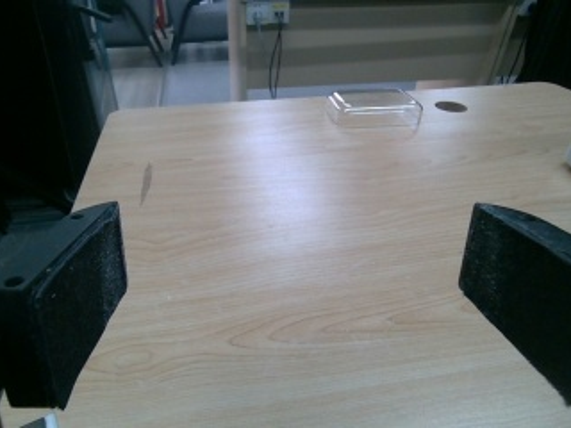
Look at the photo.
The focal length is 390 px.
[request] Estimate the real-world distance between point (473, 90) and point (216, 289).
[reply] 59.7 cm
[request] How far back from point (375, 177) is point (473, 90) along the optical axis?
[reply] 23.8 cm
[request] what depth is point (493, 175) at
[reply] 44.9 cm
[request] I'm wondering how far point (527, 90) is from point (248, 197).
[reply] 55.6 cm
